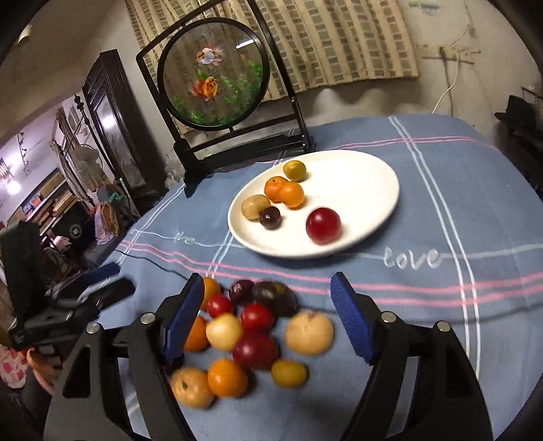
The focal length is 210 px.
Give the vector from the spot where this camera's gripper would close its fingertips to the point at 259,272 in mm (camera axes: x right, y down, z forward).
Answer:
(-12, 26, 122)

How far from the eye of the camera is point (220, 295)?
21.5 centimetres

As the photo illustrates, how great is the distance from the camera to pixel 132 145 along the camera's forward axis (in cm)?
124.7

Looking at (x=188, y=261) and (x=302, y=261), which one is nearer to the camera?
(x=302, y=261)

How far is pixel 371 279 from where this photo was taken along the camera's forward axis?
184 millimetres

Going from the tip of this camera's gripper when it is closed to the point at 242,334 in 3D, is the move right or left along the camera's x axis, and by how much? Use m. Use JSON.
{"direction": "left", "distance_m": 0.024}

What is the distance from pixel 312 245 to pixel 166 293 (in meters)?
0.223

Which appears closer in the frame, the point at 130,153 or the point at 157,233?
the point at 157,233

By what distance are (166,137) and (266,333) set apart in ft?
5.369

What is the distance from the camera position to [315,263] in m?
0.228

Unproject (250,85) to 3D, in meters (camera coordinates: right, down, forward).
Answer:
(-0.041, -0.300, 0.390)

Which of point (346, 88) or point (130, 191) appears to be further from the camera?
point (130, 191)

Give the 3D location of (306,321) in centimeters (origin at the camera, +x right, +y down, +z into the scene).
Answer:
(3.0, 8.1, 15.3)

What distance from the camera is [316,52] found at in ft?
2.288

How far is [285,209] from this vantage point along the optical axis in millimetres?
323

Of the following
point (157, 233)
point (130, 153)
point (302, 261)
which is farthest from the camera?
point (130, 153)

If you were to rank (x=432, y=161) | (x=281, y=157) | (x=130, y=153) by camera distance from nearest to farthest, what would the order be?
(x=432, y=161), (x=281, y=157), (x=130, y=153)

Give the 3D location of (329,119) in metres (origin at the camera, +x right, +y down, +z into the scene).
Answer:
(0.314, -0.534, 0.967)

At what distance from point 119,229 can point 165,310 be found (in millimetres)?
2094

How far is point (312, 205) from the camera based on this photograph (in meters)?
0.310

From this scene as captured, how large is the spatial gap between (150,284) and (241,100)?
425 millimetres

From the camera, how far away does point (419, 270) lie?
0.534 ft

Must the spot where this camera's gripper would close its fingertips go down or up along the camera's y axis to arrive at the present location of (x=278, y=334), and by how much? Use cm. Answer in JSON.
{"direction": "down", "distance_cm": 7.3}

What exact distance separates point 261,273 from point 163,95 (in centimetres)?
51.6

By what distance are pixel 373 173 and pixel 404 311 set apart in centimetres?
21.2

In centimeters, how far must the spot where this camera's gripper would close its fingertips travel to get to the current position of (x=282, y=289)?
6.5

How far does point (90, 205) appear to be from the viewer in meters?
2.493
